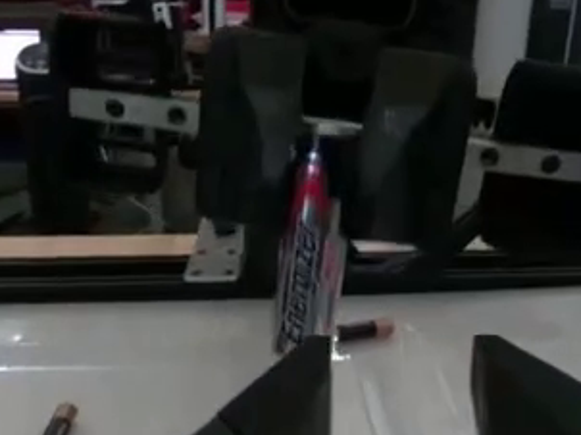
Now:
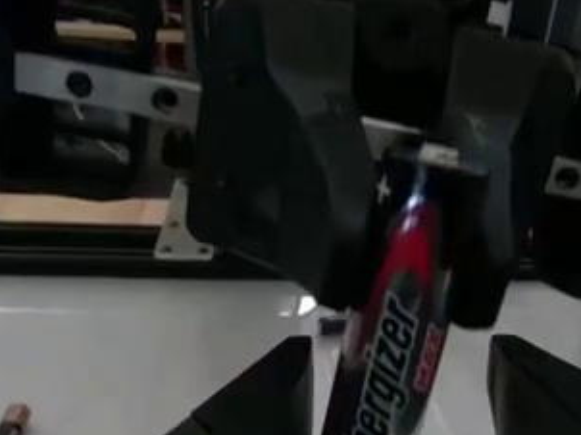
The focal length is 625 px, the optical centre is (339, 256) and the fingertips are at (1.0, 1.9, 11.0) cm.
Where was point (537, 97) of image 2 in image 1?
[446, 93]
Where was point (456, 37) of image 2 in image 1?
[381, 53]
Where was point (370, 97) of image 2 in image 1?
[322, 102]
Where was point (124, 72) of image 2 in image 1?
[147, 97]
